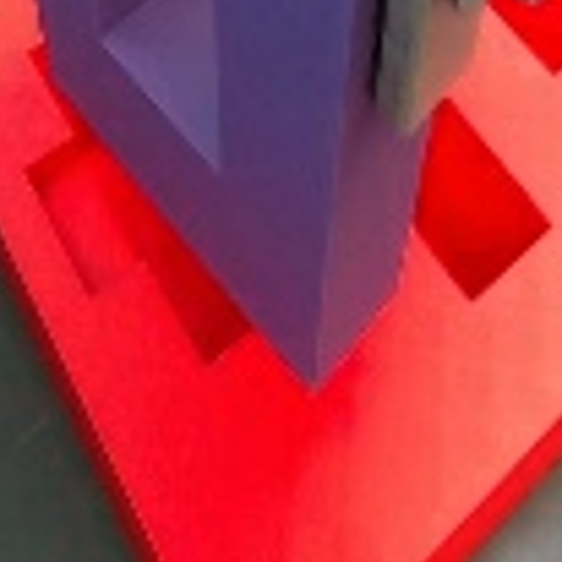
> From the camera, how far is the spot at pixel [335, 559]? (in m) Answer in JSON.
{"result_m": 0.209}
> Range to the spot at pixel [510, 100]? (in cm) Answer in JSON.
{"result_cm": 26.9}
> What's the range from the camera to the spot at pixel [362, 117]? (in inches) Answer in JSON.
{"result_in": 5.7}
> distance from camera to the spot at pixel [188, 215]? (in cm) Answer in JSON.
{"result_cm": 21.0}
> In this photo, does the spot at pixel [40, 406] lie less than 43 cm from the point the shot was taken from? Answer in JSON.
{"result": true}
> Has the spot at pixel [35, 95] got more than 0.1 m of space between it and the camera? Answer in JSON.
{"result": true}
